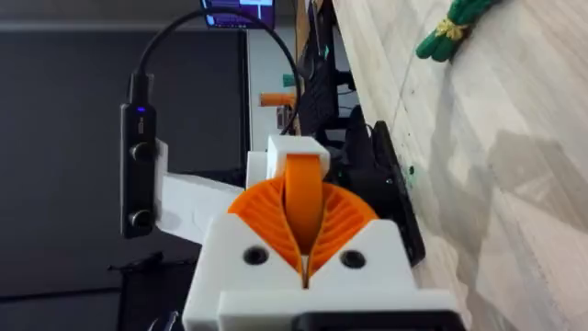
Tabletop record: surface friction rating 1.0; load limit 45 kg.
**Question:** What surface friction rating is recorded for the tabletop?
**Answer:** The recorded surface friction rating of the tabletop is 1.0.

**Question:** Determine the distance from the surface at (544,227) to the surface at (509,280). Tell me briefly.
**Answer:** About 5.9 centimeters.

**Question:** The orange wedge located at (305,199) closer than the surface at (402,144)?
**Answer:** Yes

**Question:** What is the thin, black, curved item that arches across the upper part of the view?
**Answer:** A cable.

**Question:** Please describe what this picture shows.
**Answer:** A sideways view shows a white and orange gripper beside a light tabletop, with a dark green item tied in yellow near the top and a dark area on the left.

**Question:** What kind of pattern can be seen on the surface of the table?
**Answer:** The tabletop has a pale wood-grain pattern.

**Question:** I'm wondering how far the surface at (402,144) is from the orange wedge located at (305,199). Answer in a sentence.
**Answer:** They're about 32.9 centimeters apart.

**Question:** If I'm looking through this camera, how far away is the surface at (78,13)? Answer in a sentence.
**Answer:** I'd say 248.7 centimeters.

